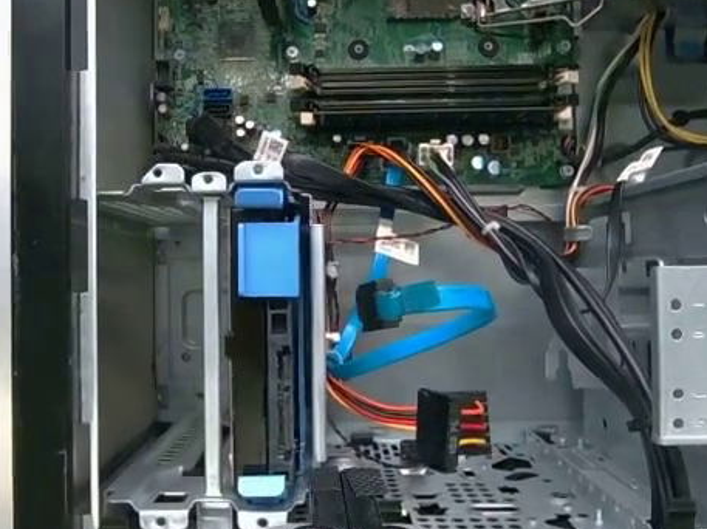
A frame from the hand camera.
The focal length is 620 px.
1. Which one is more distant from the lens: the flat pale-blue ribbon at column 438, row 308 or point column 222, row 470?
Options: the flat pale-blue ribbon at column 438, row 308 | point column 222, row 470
point column 222, row 470
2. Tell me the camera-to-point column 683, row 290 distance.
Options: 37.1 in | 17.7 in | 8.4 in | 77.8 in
8.4 in
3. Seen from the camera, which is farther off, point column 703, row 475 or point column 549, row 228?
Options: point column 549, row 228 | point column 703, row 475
point column 549, row 228
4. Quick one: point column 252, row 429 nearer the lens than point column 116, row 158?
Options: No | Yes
Yes
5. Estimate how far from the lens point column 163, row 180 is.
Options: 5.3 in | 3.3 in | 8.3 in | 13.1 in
8.3 in
